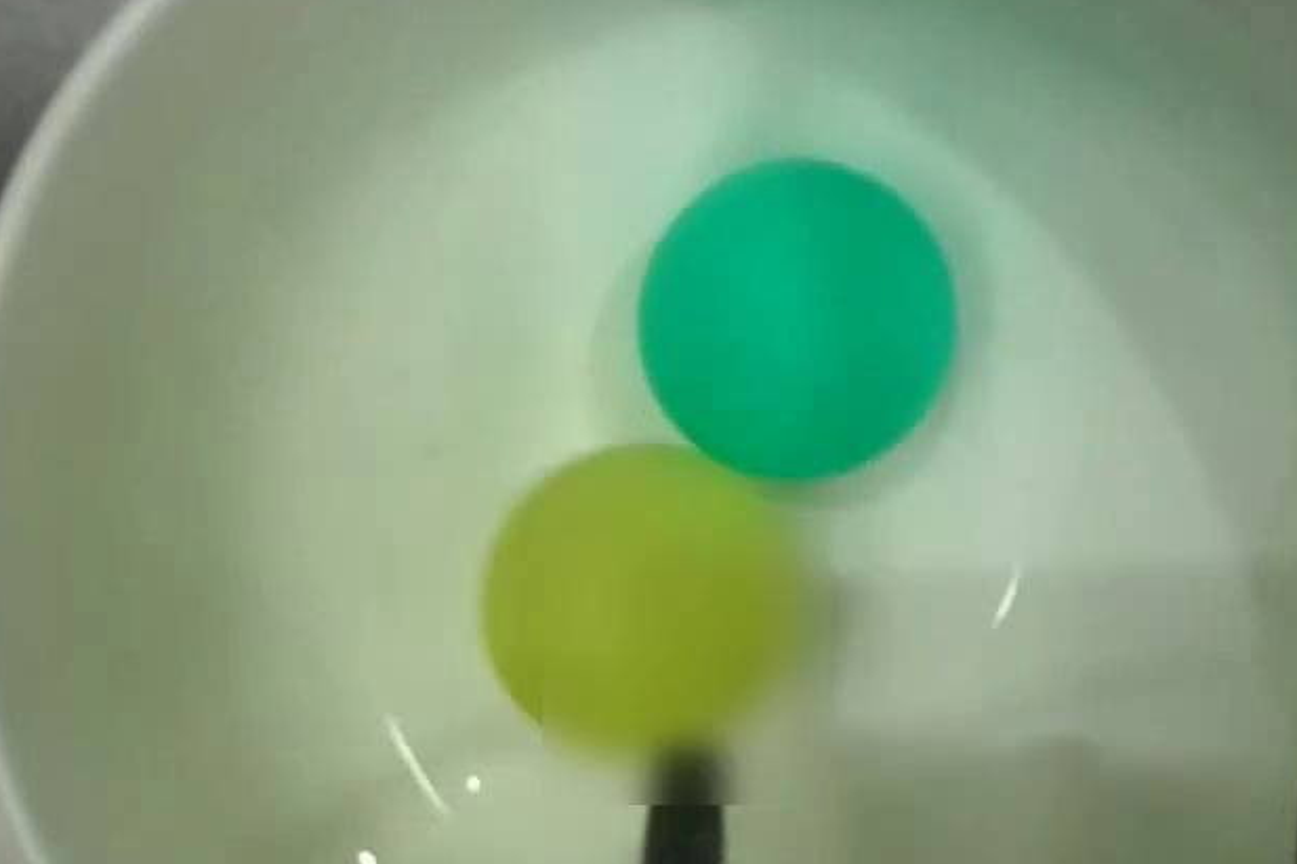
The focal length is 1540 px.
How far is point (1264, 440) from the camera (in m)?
0.198
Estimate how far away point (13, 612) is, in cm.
18.1
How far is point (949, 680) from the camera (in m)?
0.233
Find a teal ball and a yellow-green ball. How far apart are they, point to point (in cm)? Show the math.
Teal ball: at (797, 320), depth ≈ 20.8 cm
Yellow-green ball: at (640, 598), depth ≈ 22.4 cm
Offset across the image ≈ 4.3 cm
Depth offset = 22.4 - 20.8 = 1.6 cm
Straight-line distance = √(offset across the image² + depth offset²) = √(4.3² + 1.6²) = 4.6 cm
